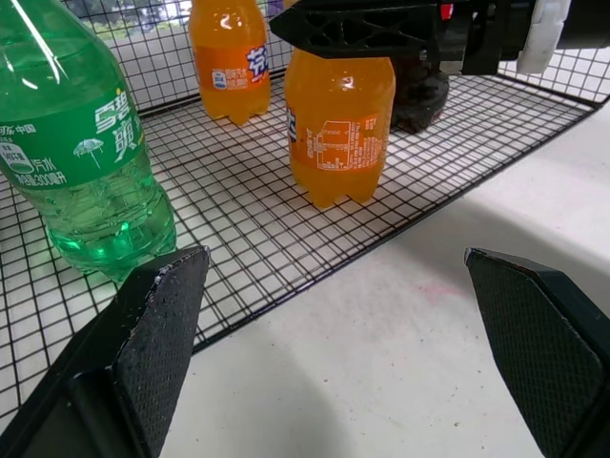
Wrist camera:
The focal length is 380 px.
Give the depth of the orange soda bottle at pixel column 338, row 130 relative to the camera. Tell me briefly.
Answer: It's roughly 203 mm from the lens.
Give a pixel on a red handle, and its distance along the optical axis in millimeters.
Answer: I don't see the red handle anywhere in the frame.
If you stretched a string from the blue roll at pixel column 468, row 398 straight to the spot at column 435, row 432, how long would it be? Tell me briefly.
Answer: This image doesn't seem to have a blue roll in it.
